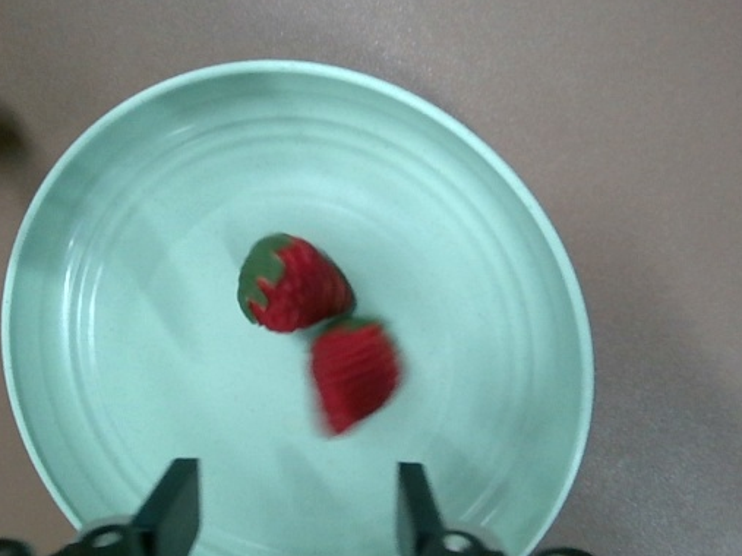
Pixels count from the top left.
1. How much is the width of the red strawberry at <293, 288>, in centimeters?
3.1 cm
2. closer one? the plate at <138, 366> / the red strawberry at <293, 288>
the red strawberry
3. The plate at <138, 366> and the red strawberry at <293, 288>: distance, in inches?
3.2 in
